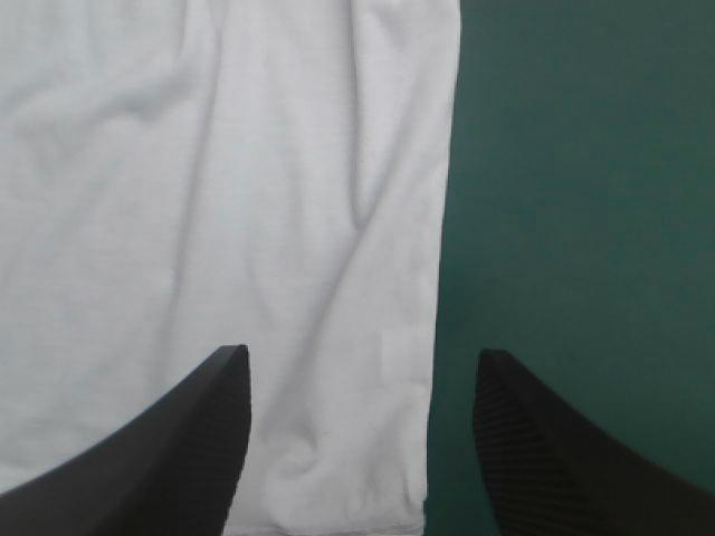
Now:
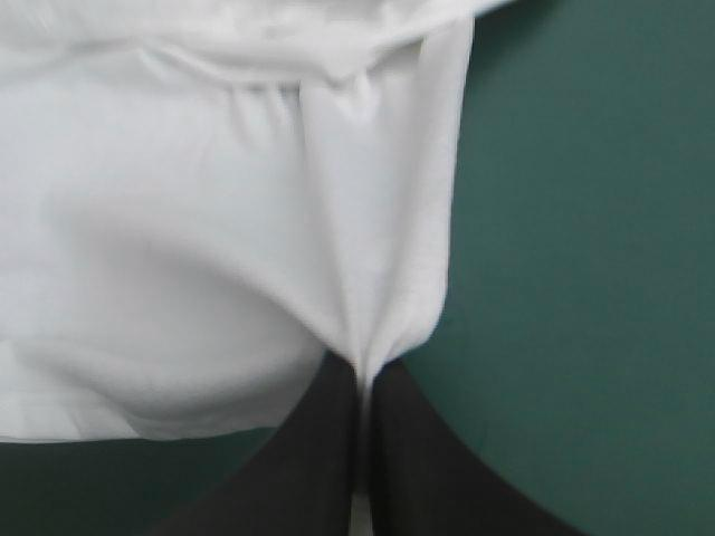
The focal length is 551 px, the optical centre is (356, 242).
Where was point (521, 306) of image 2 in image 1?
[495, 244]
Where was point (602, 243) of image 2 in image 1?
[613, 160]
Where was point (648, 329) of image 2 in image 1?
[659, 277]
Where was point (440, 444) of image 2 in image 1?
on the gripper
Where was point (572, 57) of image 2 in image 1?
out of view
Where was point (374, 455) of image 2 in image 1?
on the gripper
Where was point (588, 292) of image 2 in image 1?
[586, 226]
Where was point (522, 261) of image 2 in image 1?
[501, 183]
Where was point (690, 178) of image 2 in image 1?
out of view
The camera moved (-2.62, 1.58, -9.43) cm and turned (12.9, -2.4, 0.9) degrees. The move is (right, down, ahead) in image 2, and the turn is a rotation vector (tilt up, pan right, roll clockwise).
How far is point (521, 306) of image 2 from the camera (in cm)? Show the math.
Match in image 1: (495, 244)
Lens distortion: small
With the camera's turn undone = (495, 244) rotated by (-12.9, 2.4, -0.9) degrees = (525, 369)
Shift in y = 369 − 306 = 63 px
Pixels from centre = 369 − 242 = 127 px
Depth = (focal length × move down − pixels from centre × move ahead) ÷ shift = (551 × 1.58 − 127 × (-9.43)) ÷ 63 = (870.58 − (-1197.61)) ÷ 63 = 2068.19 ÷ 63 = 32.8 cm
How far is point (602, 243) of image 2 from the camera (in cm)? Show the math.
Match in image 1: (613, 160)
Lens distortion: small
With the camera's turn undone = (613, 160) rotated by (-12.9, 2.4, -0.9) degrees = (639, 280)
Shift in x = 639 − 602 = 37 px
Pixels from centre = 639 − 356 = 283 px
Depth = (focal length × move right − pixels from centre × move ahead) ÷ shift = (551 × (-2.62) − 283 × (-9.43)) ÷ 37 = (-1443.62 − (-2668.69)) ÷ 37 = 1225.07 ÷ 37 = 33.1 cm
